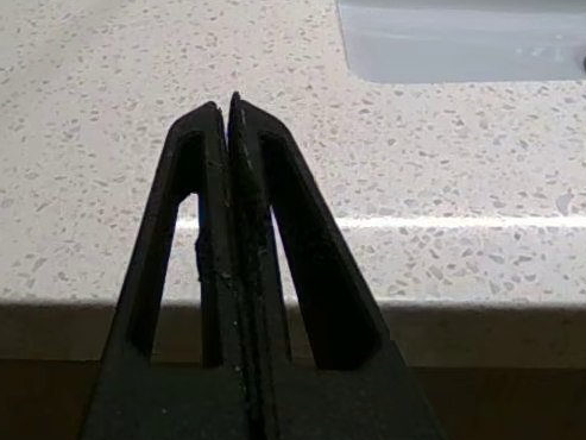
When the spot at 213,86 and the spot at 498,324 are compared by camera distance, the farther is the spot at 213,86.
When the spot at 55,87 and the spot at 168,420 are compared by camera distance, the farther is the spot at 55,87.
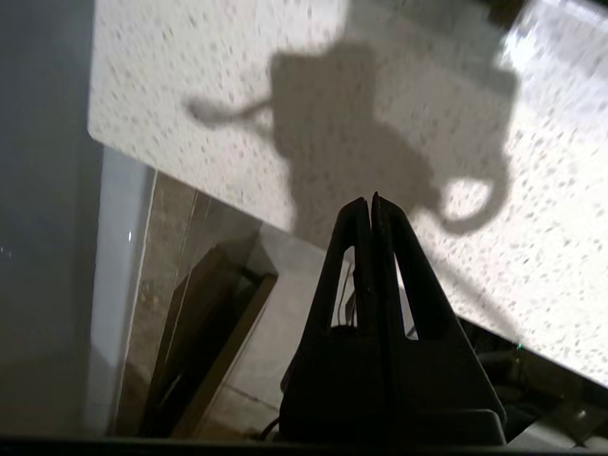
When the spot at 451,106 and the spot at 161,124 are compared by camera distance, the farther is the spot at 161,124.
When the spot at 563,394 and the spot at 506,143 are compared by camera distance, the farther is the spot at 563,394.
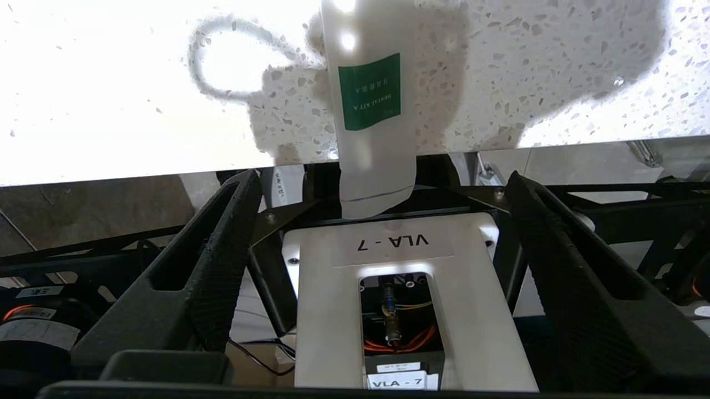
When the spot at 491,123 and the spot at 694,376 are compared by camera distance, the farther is the spot at 491,123.
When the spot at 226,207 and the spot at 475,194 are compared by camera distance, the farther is the spot at 475,194.
